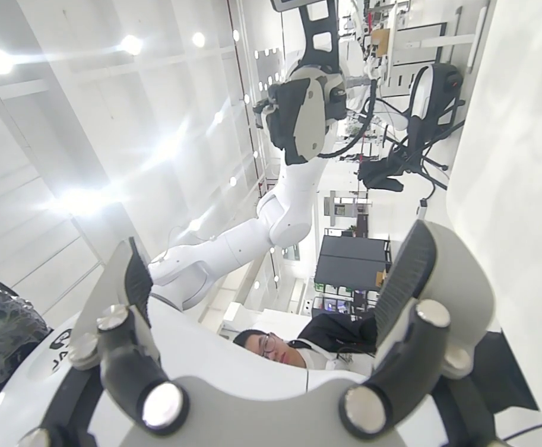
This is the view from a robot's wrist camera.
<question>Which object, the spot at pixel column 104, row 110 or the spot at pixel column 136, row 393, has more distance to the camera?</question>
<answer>spot at pixel column 104, row 110</answer>
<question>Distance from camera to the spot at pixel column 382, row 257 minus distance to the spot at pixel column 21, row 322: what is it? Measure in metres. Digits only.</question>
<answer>4.57</answer>
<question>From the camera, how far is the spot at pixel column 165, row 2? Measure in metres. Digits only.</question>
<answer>4.42</answer>
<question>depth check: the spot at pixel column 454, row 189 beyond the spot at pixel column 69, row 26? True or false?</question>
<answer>false</answer>
